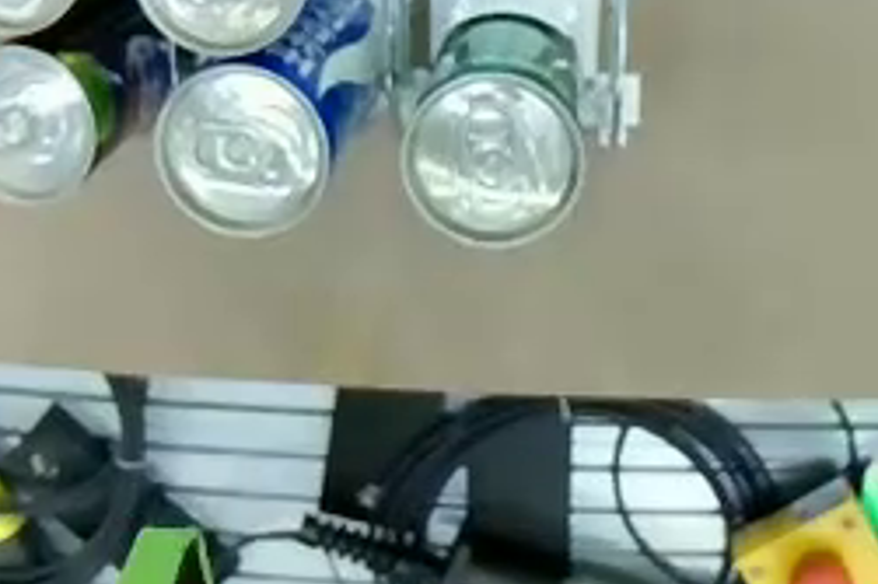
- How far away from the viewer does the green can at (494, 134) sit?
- 35.4 centimeters
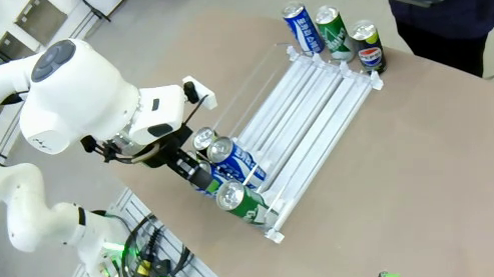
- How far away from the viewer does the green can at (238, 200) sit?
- 56.9 centimeters
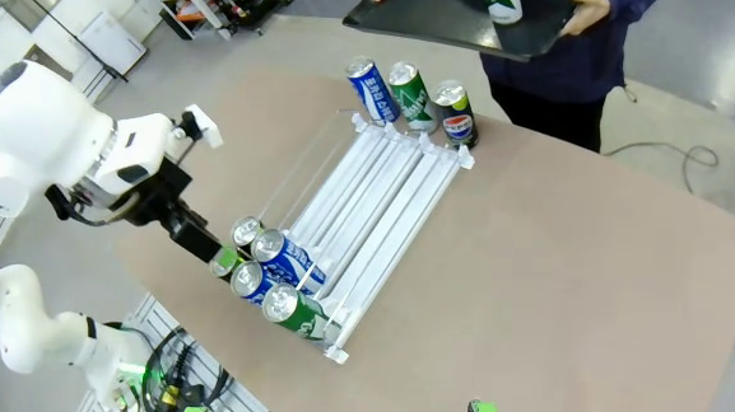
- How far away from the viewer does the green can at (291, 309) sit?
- 56.9 centimeters
